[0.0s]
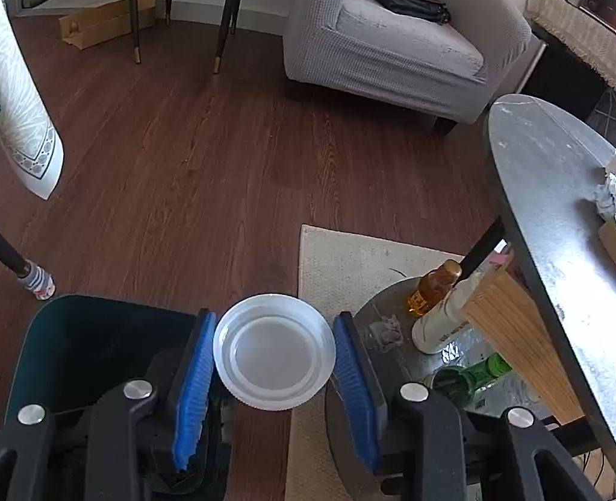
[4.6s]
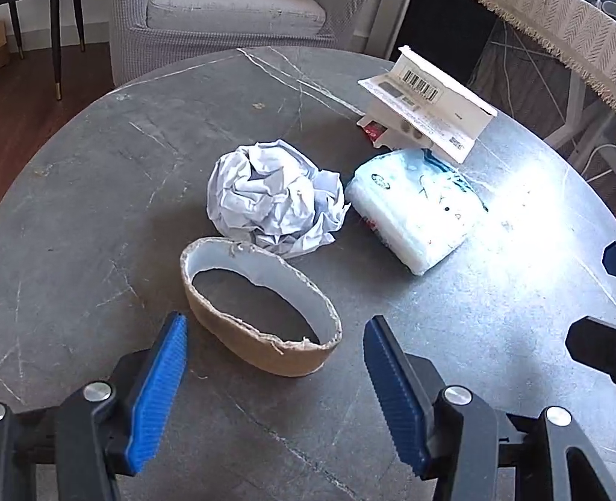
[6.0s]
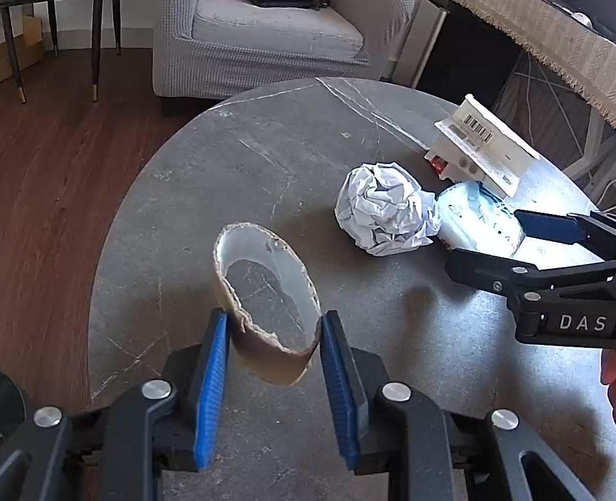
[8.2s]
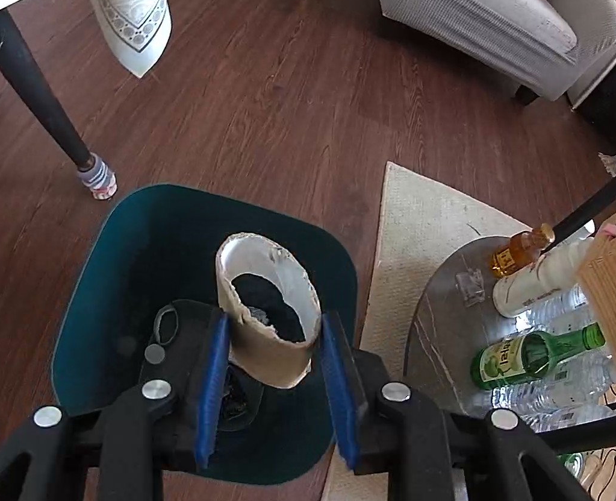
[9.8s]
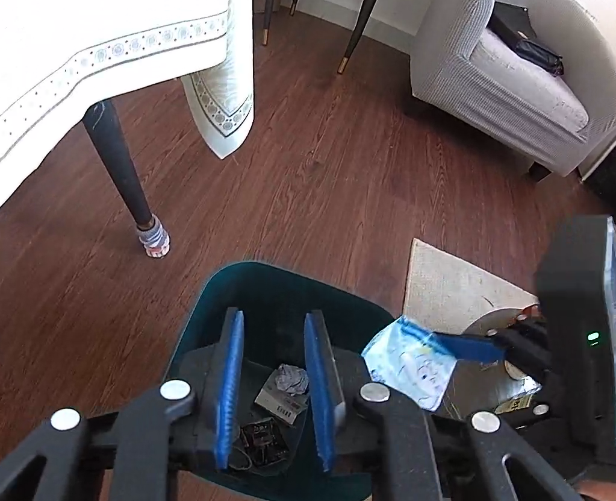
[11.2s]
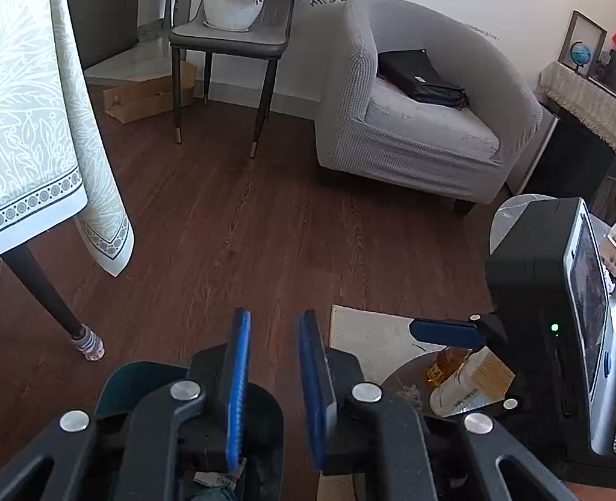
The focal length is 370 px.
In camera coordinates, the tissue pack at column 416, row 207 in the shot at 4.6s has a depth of 16.7 centimetres.
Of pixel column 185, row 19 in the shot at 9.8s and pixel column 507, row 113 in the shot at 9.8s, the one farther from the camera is pixel column 507, row 113 in the shot at 9.8s.
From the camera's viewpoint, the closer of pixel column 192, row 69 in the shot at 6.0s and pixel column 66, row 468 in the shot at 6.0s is pixel column 66, row 468 in the shot at 6.0s.
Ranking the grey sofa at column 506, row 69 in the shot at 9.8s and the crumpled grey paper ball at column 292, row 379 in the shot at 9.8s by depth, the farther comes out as the grey sofa.
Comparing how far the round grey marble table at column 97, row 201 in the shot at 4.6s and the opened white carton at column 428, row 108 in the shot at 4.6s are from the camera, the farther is the opened white carton.
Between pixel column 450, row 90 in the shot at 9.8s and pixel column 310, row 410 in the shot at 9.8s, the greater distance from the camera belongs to pixel column 450, row 90 in the shot at 9.8s.
